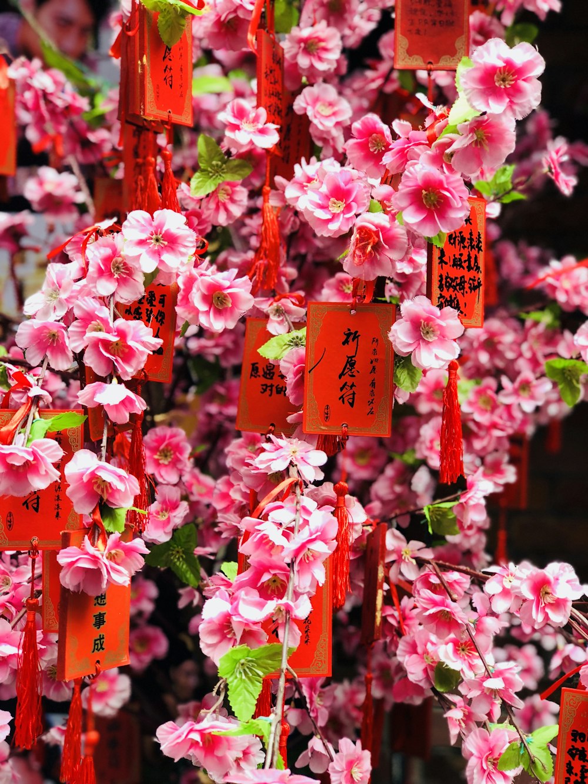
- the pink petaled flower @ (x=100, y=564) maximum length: 5.6 centimetres
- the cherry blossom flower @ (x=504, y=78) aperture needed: 4.9 centimetres
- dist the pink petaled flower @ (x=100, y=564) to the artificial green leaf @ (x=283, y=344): 20.4 centimetres
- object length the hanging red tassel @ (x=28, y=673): 13.2 centimetres
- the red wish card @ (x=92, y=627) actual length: 9.0 centimetres
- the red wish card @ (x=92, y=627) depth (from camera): 75.5 centimetres
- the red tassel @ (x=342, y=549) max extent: 8.3 centimetres
